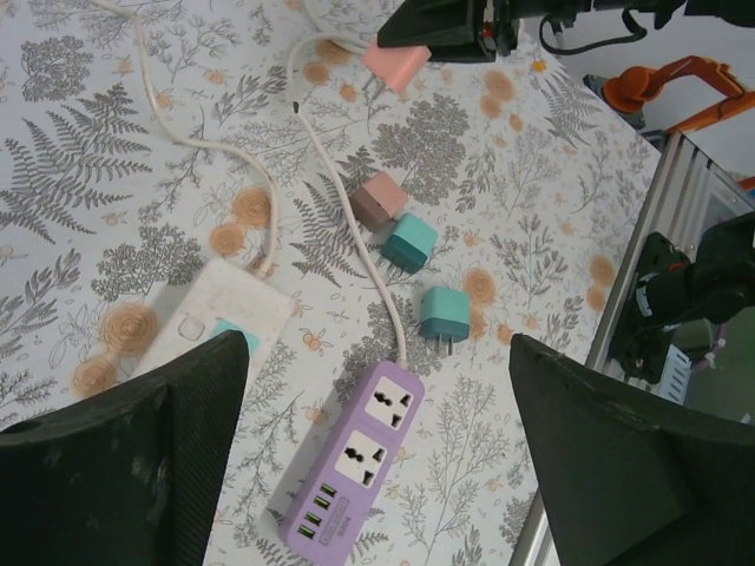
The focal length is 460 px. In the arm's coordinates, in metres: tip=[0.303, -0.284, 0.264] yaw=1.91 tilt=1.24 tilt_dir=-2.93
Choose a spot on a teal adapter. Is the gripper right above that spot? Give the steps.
Teal adapter: pixel (409, 244)
Spot straight below the gripper: (275, 406)
Offset right in the picture ≈ 0.111 m
Offset up in the picture ≈ 0.150 m
Picture right, in the arm's axes = (cos(yaw), sin(yaw)) = (cos(1.91), sin(1.91)) = (-0.333, 0.943)
Picture up, in the arm's axes = (-sin(yaw), cos(yaw)) = (-0.943, -0.333)
Move = offset right × picture right + offset up × picture up = 0.111 × (-0.333, 0.943) + 0.150 × (-0.943, -0.333) = (-0.178, 0.055) m
Goal = tip + move = (0.303, -0.284) + (-0.178, 0.055) = (0.125, -0.229) m
Distance to move = √((-0.178)² + 0.055²) = 0.186 m
Lined up (within 0.02 m)? 0.186 ≥ 0.02, so no
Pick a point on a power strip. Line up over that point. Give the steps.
Power strip: pixel (323, 521)
Spot straight below the gripper: (275, 406)
Offset right in the picture ≈ 0.037 m
Offset up in the picture ≈ -0.083 m
Picture right, in the arm's axes = (cos(yaw), sin(yaw)) = (cos(1.91), sin(1.91)) = (-0.333, 0.943)
Picture up, in the arm's axes = (-sin(yaw), cos(yaw)) = (-0.943, -0.333)
Move = offset right × picture right + offset up × picture up = 0.037 × (-0.333, 0.943) + (-0.083) × (-0.943, -0.333) = (0.066, 0.063) m
Goal = tip + move = (0.303, -0.284) + (0.066, 0.063) = (0.369, -0.221) m
Distance to move = √(0.066² + 0.063²) = 0.091 m
Lined up before the move (within 0.02 m)? 0.091 ≥ 0.02, so no
